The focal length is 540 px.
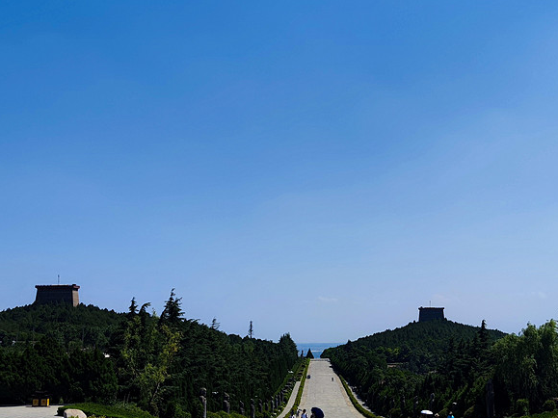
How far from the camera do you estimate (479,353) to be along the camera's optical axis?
54268mm

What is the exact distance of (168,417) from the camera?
3670 cm

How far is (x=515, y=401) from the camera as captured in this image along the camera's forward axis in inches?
1480

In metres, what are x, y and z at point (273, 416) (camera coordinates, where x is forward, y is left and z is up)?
(55.11, 0.50, -21.78)

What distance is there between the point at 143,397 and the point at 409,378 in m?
41.0

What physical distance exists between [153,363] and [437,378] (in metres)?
29.5

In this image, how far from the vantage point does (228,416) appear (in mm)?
37605

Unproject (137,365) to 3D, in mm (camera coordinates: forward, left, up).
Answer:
(45491, 11501, -13161)

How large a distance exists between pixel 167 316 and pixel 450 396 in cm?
3342

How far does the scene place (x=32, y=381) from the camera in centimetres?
4070

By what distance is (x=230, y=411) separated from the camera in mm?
43691

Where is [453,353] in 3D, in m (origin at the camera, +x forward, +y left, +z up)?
(59.63, -20.20, -16.93)

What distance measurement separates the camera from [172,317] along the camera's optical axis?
64.0 metres

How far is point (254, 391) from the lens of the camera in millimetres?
51580

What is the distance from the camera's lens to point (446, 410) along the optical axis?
42050 millimetres

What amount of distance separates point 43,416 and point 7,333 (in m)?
50.6
